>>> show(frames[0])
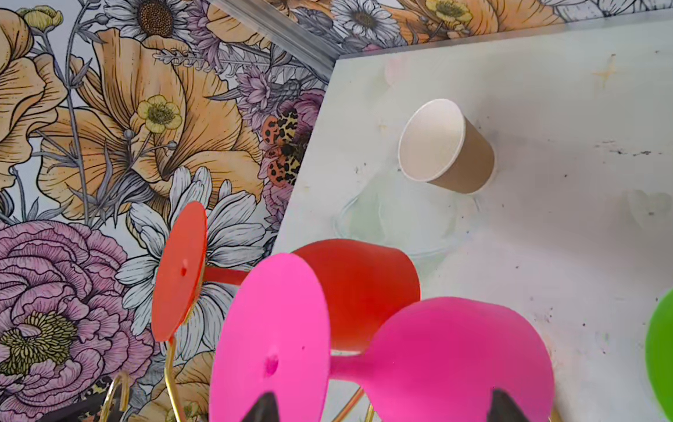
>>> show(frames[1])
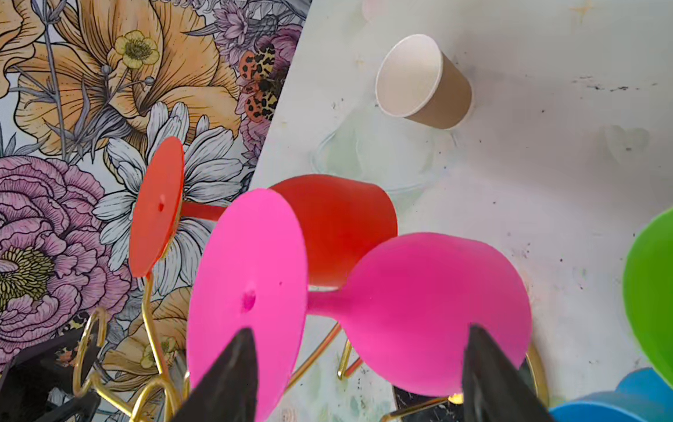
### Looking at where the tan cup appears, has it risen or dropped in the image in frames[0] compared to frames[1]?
Dropped.

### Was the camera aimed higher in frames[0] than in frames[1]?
Yes.

